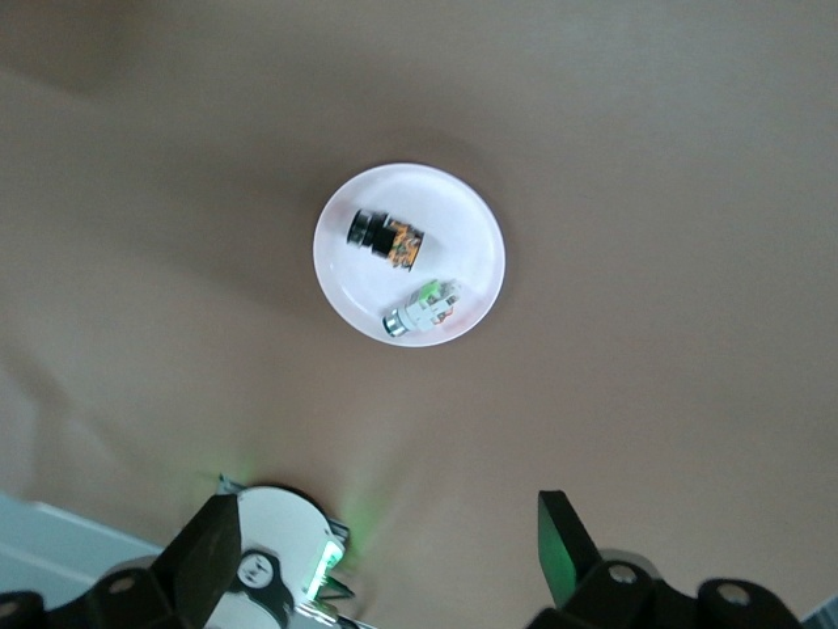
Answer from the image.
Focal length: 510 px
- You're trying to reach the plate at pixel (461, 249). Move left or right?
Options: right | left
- right
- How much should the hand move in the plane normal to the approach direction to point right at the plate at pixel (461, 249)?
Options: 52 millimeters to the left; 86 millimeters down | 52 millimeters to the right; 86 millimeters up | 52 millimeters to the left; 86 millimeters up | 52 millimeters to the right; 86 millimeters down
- 52 millimeters to the right; 86 millimeters up
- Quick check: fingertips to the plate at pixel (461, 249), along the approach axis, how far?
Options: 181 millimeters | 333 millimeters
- 333 millimeters
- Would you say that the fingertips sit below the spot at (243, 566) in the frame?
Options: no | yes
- no
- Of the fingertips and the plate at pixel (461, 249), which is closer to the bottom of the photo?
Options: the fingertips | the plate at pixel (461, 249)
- the fingertips
